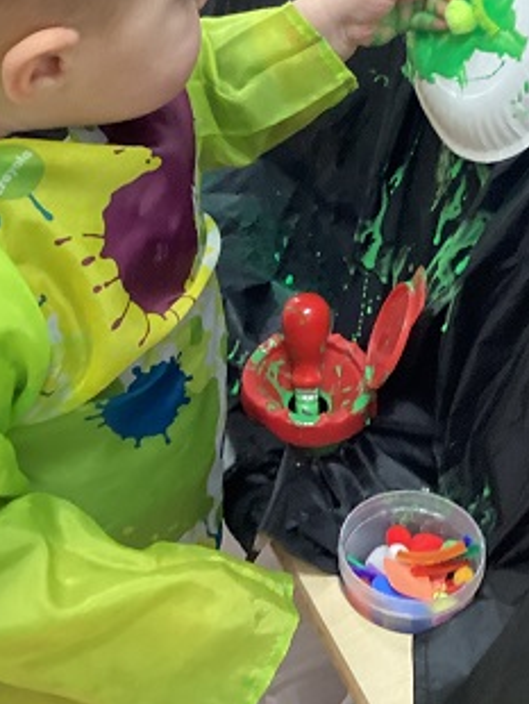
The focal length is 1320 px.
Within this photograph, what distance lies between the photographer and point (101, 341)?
0.68 metres

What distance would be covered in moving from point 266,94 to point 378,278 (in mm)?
209

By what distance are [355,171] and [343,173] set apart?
15 millimetres

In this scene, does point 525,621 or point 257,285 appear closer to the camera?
point 525,621

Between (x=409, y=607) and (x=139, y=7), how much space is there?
0.42 meters

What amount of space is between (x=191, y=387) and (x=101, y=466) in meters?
0.07

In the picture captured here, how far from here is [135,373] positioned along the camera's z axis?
727 mm

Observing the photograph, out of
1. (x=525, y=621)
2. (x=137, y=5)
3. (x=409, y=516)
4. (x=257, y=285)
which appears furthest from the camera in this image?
(x=257, y=285)

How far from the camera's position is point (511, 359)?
2.61 ft

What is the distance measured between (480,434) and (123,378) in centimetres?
24

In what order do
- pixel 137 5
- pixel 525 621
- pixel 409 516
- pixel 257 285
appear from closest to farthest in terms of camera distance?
pixel 137 5, pixel 525 621, pixel 409 516, pixel 257 285

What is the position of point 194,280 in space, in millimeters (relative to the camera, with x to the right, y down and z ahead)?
(-40, -40, 747)

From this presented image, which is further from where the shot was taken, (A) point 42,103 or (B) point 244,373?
(B) point 244,373

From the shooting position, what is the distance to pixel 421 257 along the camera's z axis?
35.3 inches

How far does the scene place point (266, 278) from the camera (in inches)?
41.3

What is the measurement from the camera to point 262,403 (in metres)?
0.91

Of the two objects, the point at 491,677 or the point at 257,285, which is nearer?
the point at 491,677

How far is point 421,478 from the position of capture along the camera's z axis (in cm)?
90

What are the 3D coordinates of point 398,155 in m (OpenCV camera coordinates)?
(0.09, -0.14, 0.92)

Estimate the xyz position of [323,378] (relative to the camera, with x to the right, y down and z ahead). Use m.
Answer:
(0.04, 0.02, 0.92)

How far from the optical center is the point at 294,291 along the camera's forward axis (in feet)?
3.40

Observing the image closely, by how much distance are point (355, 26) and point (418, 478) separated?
0.31 m

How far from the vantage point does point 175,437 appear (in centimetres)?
77
